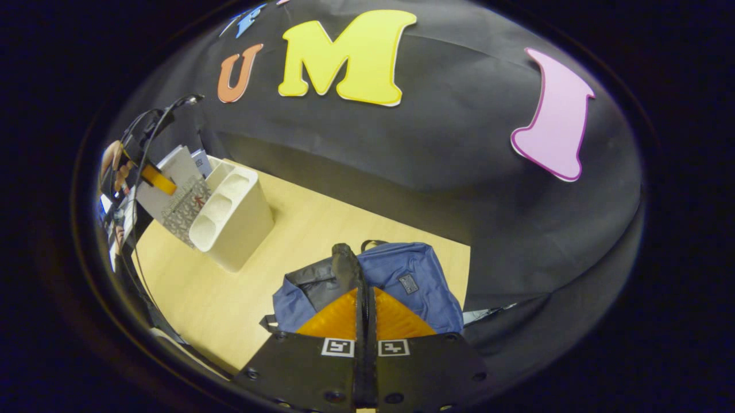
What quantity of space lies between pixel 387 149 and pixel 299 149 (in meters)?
0.262

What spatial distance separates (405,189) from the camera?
1.386ft

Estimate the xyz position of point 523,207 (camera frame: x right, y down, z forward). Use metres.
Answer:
(0.345, -0.041, 0.296)

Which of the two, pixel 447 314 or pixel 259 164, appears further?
pixel 259 164

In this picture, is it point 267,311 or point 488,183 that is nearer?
point 488,183

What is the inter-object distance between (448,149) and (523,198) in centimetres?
19.8

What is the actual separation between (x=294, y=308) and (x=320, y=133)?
46.8 centimetres

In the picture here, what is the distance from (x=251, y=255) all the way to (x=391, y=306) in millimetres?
476

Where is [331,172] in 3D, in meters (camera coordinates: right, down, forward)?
(-0.087, -0.161, 0.497)

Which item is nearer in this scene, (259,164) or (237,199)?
(237,199)

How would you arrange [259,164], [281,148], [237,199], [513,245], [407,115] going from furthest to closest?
1. [259,164]
2. [281,148]
3. [513,245]
4. [237,199]
5. [407,115]

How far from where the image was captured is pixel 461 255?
504mm

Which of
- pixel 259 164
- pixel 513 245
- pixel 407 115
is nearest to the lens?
pixel 407 115

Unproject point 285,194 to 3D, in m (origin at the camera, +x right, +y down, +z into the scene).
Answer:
(-0.267, -0.116, 0.603)

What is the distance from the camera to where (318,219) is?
1.797 ft

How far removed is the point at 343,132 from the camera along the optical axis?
0.387 m

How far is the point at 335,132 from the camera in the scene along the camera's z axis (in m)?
0.396

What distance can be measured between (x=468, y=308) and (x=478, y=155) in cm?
80.1

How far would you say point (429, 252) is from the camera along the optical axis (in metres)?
0.405

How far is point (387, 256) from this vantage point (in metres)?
0.403

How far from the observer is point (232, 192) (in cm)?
37.2

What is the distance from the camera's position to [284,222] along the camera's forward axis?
53.2 cm

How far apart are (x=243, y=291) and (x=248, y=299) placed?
1.12 inches
